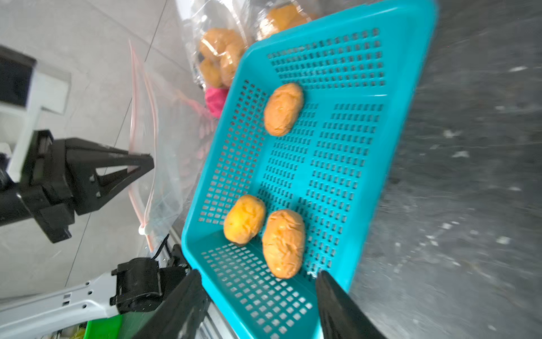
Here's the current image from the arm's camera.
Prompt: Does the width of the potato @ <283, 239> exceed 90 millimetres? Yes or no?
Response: no

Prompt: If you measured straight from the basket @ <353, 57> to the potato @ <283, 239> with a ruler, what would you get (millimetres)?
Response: 239 millimetres

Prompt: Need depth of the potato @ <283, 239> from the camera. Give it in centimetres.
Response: 26.0 centimetres

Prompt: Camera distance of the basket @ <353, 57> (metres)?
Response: 0.239 metres

